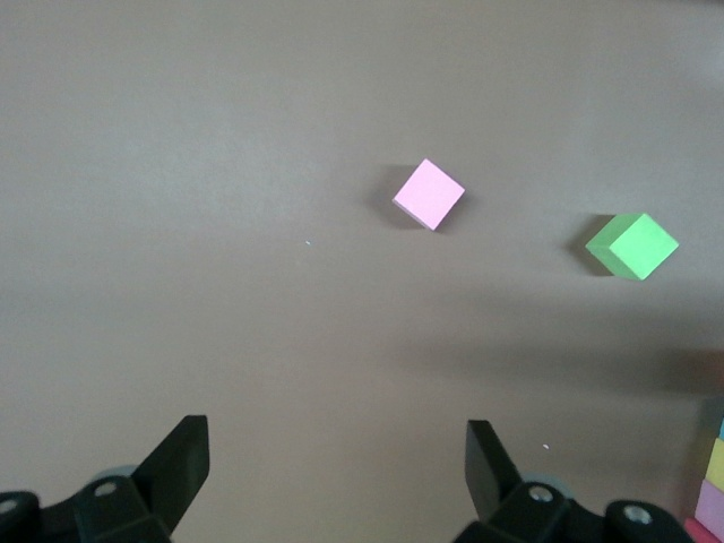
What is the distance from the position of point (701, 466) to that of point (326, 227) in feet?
2.055

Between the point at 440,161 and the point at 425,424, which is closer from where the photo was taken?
the point at 440,161

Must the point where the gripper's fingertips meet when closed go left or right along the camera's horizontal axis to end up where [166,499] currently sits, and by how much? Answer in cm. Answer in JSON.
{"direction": "left", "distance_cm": 4.5}

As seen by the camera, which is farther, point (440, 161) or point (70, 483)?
point (70, 483)

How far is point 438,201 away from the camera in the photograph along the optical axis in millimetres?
515

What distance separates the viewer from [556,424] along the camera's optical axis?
2.005ft

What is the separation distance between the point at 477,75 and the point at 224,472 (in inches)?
25.31

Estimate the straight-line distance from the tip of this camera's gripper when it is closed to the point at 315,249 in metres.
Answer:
0.437

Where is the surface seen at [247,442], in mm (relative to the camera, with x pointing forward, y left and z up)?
(617, 167, -235)

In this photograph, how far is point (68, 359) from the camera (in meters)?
0.605

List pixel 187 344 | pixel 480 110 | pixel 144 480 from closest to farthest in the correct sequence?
pixel 144 480 → pixel 480 110 → pixel 187 344

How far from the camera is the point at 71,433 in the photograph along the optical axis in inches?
24.31

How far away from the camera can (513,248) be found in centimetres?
58.5

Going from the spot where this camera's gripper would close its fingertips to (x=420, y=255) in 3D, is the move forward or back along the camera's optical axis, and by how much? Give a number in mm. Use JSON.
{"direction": "forward", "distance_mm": 422}

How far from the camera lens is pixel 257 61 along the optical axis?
0.560 metres

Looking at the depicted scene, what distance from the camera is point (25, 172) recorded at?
57.7cm

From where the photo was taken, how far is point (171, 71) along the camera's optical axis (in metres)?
0.562

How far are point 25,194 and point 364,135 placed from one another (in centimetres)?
45.9

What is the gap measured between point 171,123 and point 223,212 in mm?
132

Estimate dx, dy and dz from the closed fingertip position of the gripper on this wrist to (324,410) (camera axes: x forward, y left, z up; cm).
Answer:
(44.7, 4.7, -12.4)

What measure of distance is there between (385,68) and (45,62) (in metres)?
0.438

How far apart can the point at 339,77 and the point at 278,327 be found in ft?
1.110

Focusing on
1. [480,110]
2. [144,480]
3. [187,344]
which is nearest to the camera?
[144,480]

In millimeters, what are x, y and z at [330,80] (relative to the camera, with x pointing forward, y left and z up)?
(562, 45, 252)

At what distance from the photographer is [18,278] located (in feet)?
1.945

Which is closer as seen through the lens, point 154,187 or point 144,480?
point 144,480

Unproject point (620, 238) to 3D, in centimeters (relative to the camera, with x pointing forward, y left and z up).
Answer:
(52.3, -30.6, 4.6)
